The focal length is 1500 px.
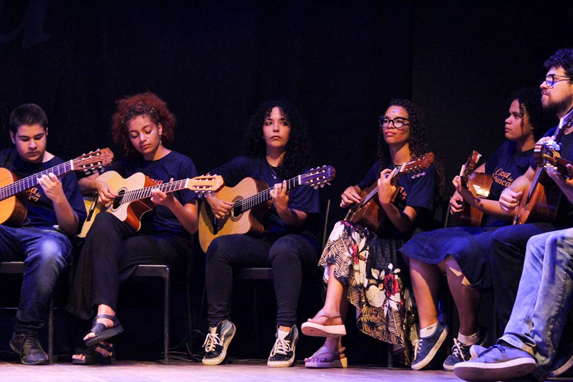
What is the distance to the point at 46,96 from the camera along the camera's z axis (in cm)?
924

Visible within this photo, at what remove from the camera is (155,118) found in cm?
875

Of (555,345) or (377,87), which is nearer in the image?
(555,345)

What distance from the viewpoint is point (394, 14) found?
369 inches

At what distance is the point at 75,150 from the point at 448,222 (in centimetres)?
236

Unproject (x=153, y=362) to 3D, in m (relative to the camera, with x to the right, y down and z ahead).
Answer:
(-0.71, 0.91, 8.01)

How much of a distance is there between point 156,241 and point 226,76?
1.84 m

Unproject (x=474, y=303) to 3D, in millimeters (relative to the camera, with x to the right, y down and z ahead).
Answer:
(908, 546, 7259)

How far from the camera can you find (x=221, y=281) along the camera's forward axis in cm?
787

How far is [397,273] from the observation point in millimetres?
7822

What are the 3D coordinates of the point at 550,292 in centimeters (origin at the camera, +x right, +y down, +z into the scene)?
(99, 38, 561)

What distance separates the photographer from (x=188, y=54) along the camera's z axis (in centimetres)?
954

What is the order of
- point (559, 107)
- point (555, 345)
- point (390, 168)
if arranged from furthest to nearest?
point (390, 168)
point (559, 107)
point (555, 345)

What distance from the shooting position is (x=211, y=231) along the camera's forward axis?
339 inches

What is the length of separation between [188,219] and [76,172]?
4.86 feet

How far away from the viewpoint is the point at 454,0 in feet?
29.8

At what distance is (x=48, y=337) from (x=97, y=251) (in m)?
1.21

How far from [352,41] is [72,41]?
175 centimetres

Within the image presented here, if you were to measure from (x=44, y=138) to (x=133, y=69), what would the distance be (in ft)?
4.53

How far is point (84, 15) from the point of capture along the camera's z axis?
9.32 meters

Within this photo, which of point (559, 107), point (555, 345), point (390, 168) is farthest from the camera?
point (390, 168)

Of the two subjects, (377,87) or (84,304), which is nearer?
(84,304)
